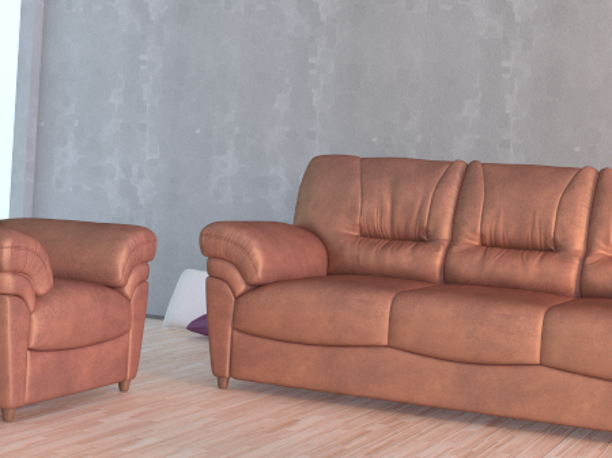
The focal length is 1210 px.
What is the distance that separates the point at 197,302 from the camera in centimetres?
635

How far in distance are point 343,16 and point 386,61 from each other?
0.35 metres

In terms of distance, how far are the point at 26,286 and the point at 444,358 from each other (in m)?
1.49

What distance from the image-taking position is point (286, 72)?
648cm

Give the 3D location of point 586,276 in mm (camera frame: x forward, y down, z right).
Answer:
(4711, 185, 1095)

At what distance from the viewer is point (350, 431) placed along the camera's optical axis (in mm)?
4078

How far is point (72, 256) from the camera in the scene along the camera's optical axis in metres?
4.45

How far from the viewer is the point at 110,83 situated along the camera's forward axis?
6.93m

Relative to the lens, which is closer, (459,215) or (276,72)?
(459,215)

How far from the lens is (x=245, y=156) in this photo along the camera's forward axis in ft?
21.6

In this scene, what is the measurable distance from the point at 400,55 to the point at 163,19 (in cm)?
144

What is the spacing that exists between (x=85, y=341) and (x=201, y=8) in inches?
118

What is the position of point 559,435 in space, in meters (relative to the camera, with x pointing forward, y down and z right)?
(4.24, 0.72, 0.89)

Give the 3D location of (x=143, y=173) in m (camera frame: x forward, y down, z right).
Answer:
(6.84, -0.32, -0.92)

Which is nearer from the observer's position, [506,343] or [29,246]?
[29,246]

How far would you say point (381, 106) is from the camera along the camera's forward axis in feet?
20.6

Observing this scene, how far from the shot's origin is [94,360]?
4265 millimetres

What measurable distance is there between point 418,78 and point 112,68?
1.85 m

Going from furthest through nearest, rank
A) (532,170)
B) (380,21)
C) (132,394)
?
1. (380,21)
2. (532,170)
3. (132,394)

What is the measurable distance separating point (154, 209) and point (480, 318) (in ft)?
9.80

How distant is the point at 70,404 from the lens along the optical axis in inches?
167

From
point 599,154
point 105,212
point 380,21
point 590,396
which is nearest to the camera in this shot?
point 590,396

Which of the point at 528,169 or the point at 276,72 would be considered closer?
the point at 528,169
